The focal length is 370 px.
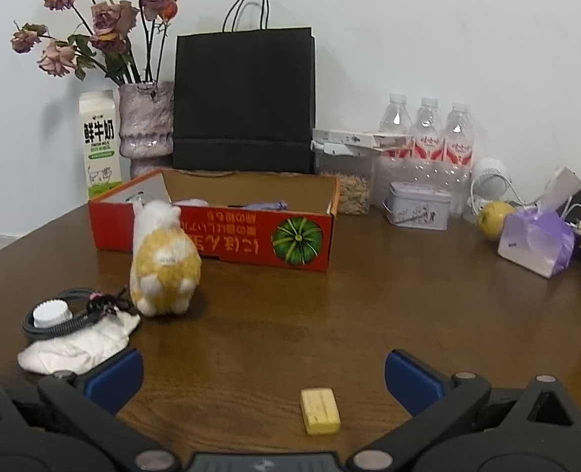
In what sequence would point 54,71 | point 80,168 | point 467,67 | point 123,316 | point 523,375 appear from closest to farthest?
point 523,375
point 123,316
point 54,71
point 467,67
point 80,168

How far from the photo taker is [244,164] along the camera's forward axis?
0.64m

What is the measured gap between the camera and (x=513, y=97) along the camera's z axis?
619 mm

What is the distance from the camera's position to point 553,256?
43.7 centimetres

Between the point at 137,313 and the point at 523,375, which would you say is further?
the point at 137,313

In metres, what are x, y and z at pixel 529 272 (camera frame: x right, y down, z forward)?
(0.351, 0.047, 0.460)

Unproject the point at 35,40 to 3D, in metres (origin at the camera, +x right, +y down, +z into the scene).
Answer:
(-0.507, -0.417, 0.548)

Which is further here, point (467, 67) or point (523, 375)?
point (467, 67)

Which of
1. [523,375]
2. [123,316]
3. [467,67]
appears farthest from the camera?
[467,67]

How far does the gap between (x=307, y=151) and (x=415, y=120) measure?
9.36 inches

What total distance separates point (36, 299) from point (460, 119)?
0.74m

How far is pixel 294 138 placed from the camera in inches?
24.07

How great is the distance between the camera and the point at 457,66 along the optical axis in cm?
62.2

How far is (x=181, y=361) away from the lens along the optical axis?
27.3 centimetres

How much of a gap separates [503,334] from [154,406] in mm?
325

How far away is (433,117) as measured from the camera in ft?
2.14

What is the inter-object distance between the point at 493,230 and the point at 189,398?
0.52 m

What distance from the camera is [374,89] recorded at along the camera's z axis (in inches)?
26.31

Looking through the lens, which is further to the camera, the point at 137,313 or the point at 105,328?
the point at 137,313

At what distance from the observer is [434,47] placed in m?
0.62

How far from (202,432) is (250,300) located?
172 millimetres

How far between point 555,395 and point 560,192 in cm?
53.2

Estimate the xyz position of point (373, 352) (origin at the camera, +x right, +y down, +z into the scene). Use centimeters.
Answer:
(7.1, 9.7, 29.6)
